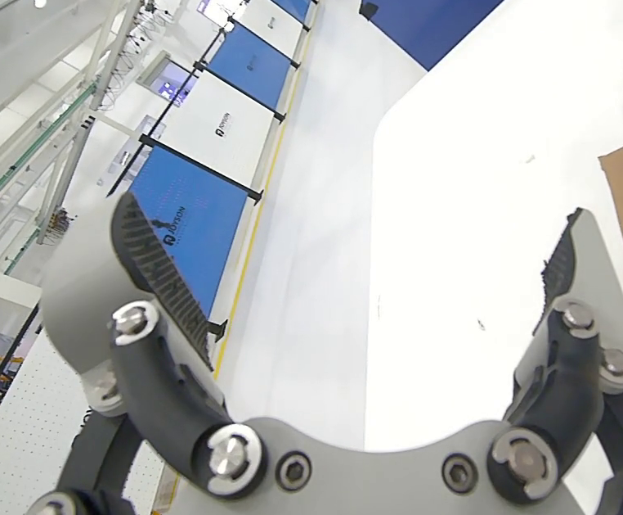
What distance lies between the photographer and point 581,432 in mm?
66

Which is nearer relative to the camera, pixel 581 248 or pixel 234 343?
pixel 581 248

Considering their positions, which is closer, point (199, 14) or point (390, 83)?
point (390, 83)

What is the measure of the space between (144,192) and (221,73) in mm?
1932

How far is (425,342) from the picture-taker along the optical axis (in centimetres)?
36.5

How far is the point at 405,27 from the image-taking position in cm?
58.7

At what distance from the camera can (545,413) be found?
0.224 ft

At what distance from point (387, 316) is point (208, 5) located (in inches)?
285.96

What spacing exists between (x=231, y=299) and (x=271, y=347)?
108.4 centimetres

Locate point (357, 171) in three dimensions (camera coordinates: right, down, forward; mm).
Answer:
(280, -524, 2368)

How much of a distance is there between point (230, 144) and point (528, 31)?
393.7 centimetres

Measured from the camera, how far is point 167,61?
6.08 metres

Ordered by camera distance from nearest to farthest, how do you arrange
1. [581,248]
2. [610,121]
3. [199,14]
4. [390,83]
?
[581,248]
[610,121]
[390,83]
[199,14]

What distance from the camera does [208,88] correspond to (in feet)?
13.81

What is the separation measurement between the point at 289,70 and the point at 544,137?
5.43 m

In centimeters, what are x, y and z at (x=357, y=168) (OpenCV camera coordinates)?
(28.3, -54.9, 238.8)

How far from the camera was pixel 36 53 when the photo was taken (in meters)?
5.72

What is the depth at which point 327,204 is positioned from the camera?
8.340ft

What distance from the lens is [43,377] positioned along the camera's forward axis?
2.43m

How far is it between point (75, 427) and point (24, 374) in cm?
39.7

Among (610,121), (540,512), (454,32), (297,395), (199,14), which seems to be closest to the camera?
(540,512)

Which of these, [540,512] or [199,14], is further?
[199,14]

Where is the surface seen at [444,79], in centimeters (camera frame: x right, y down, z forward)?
(19.0, -25.6, 51.8)
